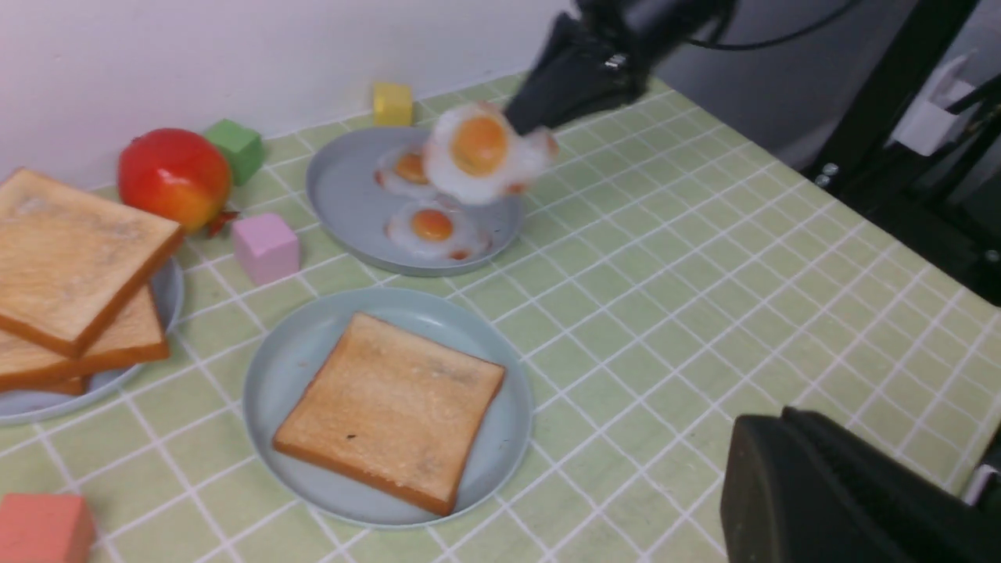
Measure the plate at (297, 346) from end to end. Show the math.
True size ≈ 19.7 cm
Edges: (244, 392), (531, 423)
Size in pixels = √((531 - 244)² + (423 - 392)²) = 289 px
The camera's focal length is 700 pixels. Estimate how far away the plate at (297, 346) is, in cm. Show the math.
Depth = focal length × true size / size in pixels = 700 × 19.7 / 289 = 47.7 cm
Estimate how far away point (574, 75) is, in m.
0.457
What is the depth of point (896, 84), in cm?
79.9
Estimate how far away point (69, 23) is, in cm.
48.6
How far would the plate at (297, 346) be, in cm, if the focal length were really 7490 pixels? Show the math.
Depth = focal length × true size / size in pixels = 7490 × 19.7 / 289 = 510.6 cm
